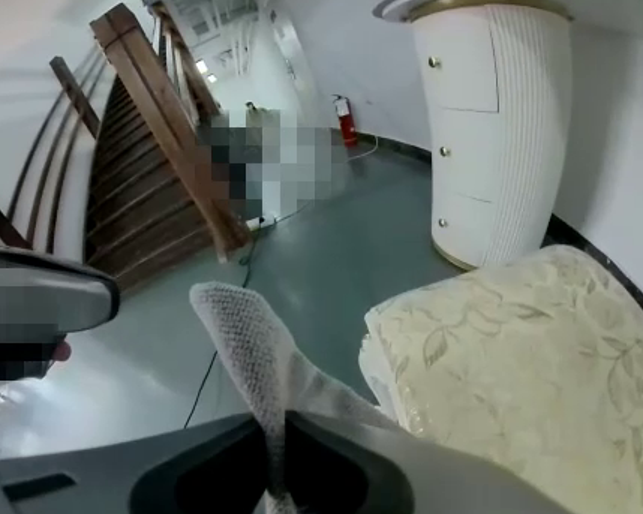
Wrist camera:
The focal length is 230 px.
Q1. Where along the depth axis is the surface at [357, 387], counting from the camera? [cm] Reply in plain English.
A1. The surface at [357, 387] appears at a camera distance of 53.2 centimeters.

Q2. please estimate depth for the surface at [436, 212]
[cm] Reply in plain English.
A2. The depth of the surface at [436, 212] is 77.2 centimeters.

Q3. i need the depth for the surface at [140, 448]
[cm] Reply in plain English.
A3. The distance between the lens and the surface at [140, 448] is 4.1 centimeters.

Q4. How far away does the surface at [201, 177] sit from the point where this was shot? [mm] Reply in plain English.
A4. In camera coordinates, the surface at [201, 177] has a depth of 976 millimeters.

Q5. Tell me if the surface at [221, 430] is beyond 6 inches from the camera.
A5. Nope

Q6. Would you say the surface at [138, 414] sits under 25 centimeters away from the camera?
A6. Nope

